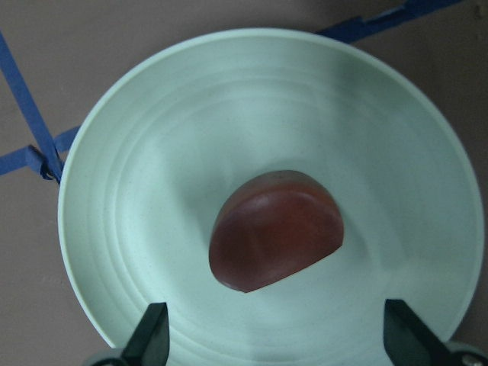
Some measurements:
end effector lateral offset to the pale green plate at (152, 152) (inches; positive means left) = +2.4
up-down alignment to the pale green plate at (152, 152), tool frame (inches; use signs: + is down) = -2.8
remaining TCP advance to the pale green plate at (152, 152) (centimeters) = 3.0
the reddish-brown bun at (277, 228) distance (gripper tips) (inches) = 1.6
